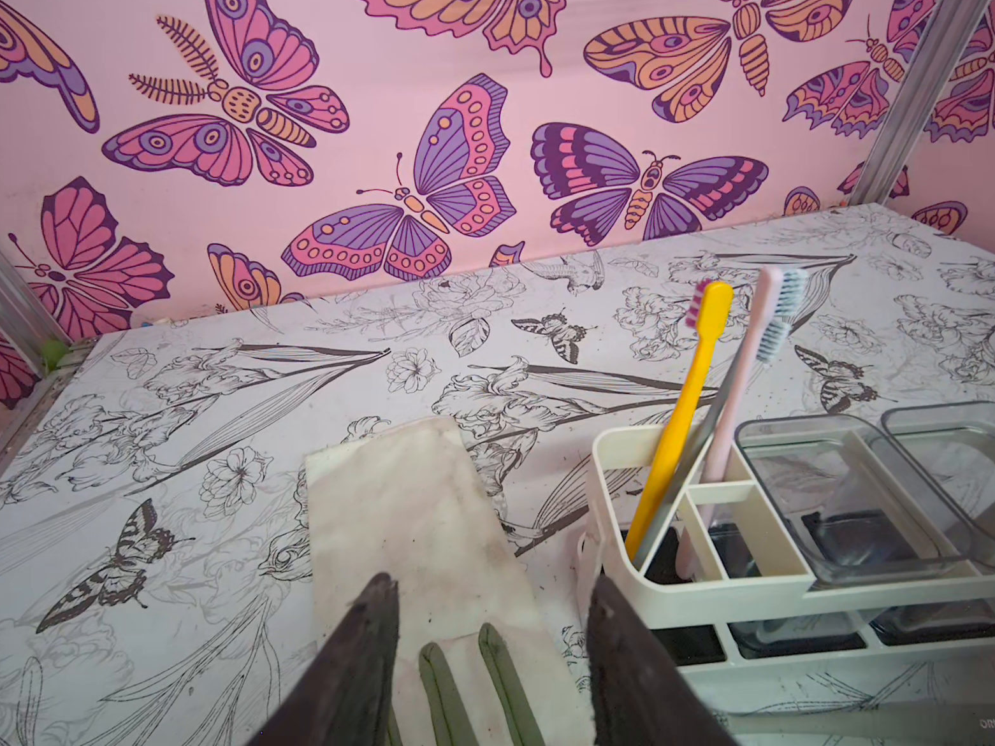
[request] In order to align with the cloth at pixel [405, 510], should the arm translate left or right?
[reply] Left.
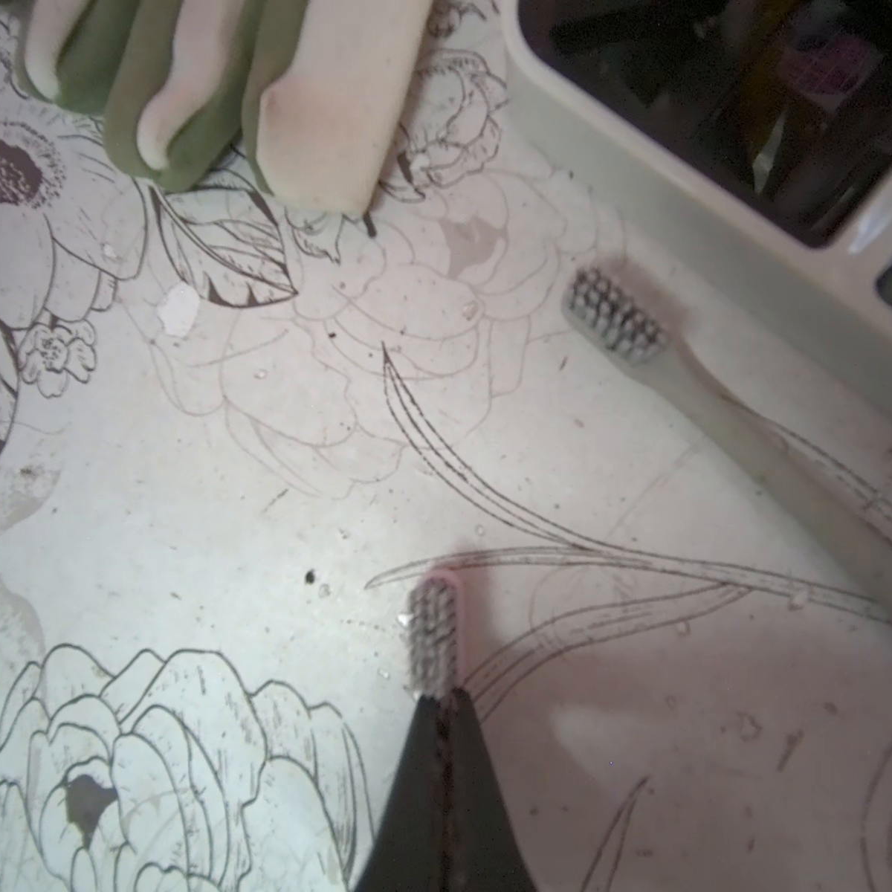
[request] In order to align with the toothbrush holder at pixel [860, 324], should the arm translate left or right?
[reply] Right.
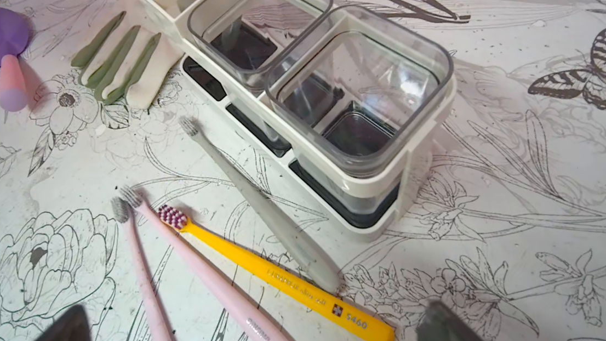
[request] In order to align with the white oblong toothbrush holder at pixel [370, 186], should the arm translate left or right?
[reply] Right.
